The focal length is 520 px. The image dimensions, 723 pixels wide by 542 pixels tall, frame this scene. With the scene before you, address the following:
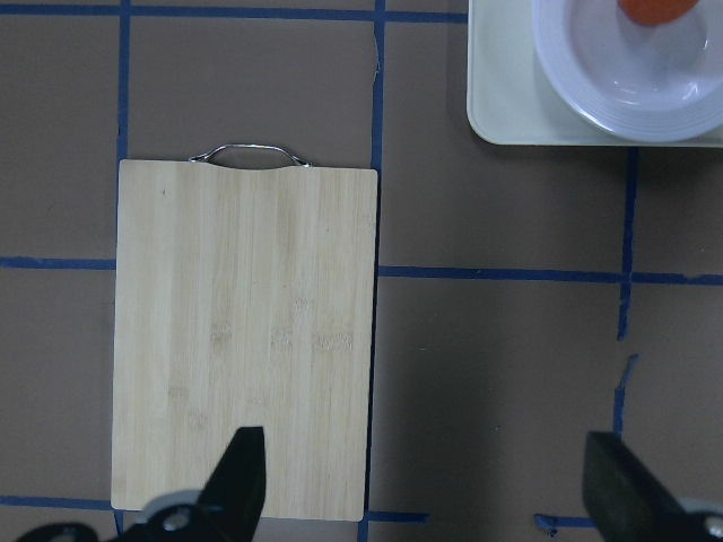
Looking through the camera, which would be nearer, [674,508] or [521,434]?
[674,508]

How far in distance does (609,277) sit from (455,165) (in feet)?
0.591

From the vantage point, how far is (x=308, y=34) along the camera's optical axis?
49.7cm

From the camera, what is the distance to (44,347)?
51.5 cm

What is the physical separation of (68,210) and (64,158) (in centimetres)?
5.0

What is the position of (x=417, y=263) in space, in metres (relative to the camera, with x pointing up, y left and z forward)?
(0.009, -0.051, 0.503)

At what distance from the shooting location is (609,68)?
1.608ft

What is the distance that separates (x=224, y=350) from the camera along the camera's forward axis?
0.499 meters

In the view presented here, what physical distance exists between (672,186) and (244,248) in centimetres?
40.8

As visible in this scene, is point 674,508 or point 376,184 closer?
point 674,508

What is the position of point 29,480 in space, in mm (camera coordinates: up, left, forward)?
(-208, 335, 522)

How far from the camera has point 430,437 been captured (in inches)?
20.07

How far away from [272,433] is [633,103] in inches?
18.19

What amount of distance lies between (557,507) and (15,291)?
0.570 m

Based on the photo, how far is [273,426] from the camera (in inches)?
19.68

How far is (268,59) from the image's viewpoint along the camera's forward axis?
498 millimetres

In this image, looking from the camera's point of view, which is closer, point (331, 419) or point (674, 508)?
point (674, 508)

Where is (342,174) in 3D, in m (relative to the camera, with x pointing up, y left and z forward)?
(0.093, 0.020, 0.491)

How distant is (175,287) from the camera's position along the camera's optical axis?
1.634 ft

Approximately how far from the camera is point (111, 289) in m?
0.510

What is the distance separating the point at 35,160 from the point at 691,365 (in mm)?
660
